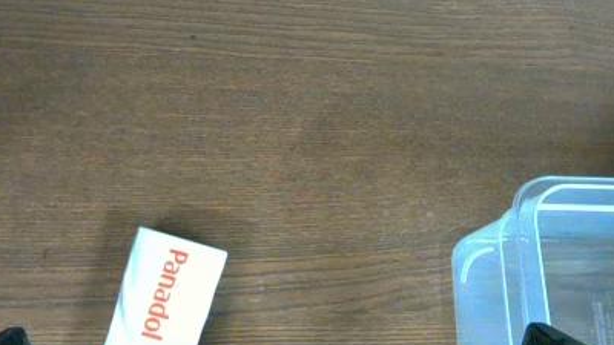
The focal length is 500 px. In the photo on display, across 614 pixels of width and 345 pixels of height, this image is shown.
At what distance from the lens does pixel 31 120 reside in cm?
30.4

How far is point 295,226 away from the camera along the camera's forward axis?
0.308 metres

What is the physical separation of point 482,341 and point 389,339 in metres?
0.058

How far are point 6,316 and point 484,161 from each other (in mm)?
309

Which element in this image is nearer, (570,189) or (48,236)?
(570,189)

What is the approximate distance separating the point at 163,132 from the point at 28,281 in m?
0.117

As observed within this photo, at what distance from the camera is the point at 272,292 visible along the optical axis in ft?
0.963

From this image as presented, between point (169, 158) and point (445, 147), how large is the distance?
183mm

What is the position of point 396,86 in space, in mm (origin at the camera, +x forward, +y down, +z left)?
(352, -60, -62)

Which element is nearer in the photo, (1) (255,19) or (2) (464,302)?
(2) (464,302)

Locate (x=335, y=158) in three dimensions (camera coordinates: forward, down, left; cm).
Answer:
(32.7, -0.9, -1.8)

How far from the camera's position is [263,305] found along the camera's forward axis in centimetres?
29.0

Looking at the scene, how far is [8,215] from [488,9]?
0.362 meters

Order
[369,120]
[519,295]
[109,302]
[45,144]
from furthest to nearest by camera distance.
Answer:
[369,120] > [45,144] > [109,302] > [519,295]

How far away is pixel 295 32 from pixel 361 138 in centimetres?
9.0

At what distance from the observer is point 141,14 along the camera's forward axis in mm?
339

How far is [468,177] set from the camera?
0.338 metres

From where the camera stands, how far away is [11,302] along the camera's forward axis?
0.269 metres

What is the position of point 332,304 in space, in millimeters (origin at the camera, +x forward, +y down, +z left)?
(297, 78, -15)

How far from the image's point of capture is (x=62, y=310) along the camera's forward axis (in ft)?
0.892

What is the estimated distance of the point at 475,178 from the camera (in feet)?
1.108

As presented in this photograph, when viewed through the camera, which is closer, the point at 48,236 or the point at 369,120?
the point at 48,236

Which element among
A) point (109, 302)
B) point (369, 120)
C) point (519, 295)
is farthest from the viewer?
point (369, 120)
